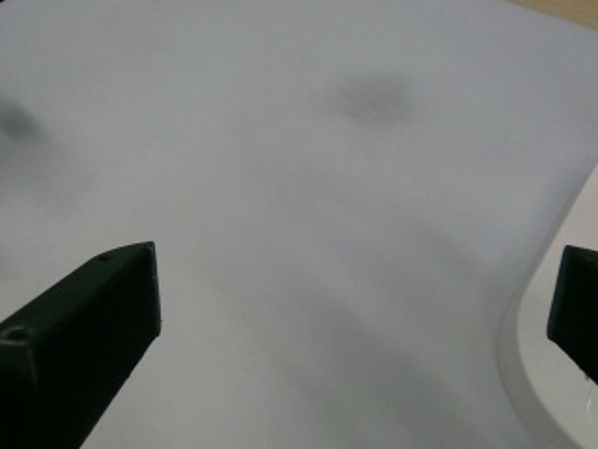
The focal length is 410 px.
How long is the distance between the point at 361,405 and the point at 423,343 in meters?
0.043

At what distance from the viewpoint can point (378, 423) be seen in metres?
0.187

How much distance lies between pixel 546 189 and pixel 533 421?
0.435 feet

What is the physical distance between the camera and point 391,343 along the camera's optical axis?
204 millimetres

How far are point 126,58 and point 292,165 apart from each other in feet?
0.677

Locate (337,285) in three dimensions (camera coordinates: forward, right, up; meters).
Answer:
(0.225, 0.021, -0.034)

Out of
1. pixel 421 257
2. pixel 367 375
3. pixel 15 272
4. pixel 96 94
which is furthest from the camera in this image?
pixel 96 94

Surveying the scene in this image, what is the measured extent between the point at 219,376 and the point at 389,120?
0.196 m

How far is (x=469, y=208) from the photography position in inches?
9.31

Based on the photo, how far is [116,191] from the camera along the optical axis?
0.934 ft

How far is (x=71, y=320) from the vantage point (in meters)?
0.064

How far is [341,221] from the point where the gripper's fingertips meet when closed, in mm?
134

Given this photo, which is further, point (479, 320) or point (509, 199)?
point (509, 199)

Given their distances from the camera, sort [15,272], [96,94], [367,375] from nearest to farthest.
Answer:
[367,375]
[15,272]
[96,94]

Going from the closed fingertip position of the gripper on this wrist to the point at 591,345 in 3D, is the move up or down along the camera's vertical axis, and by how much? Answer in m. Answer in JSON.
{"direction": "down", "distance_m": 0.018}

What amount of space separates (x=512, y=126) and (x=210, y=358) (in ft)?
0.778

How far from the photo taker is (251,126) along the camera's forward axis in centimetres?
29.8

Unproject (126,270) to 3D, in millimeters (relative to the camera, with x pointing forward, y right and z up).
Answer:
(78, -33, -9)

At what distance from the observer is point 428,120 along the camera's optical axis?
10.87 inches

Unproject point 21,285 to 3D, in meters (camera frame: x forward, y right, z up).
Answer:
(0.257, -0.172, -0.038)

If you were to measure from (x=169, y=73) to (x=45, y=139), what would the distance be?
110 millimetres

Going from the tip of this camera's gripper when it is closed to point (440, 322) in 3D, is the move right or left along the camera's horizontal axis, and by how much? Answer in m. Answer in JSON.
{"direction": "right", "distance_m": 0.060}

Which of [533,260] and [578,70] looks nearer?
[533,260]

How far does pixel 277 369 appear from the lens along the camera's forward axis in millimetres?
206

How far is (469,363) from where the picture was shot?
0.194 meters

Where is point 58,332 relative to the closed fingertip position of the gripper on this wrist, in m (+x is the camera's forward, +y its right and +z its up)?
(-0.051, -0.048, -0.010)

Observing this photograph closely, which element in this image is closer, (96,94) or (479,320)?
(479,320)
